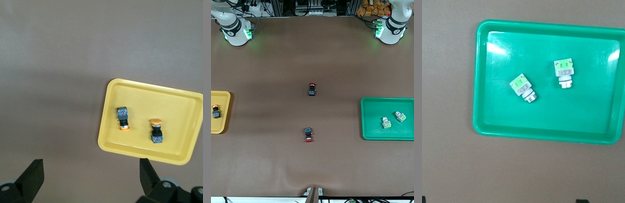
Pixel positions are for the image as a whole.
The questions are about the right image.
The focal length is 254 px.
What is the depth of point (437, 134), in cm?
60.9
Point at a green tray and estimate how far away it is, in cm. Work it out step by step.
Pixel: (502, 116)
Edge pixels: (548, 140), (556, 24)
Size in the image = √((556 − 548)² + (140 − 24)²) = 116 px
Actual size ≈ 25.3 cm
Distance from the camera = focal length × actual size / size in the image = 254 × 25.3 / 116 = 55.4 cm
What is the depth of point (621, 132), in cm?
59.7
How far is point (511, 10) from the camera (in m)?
0.55
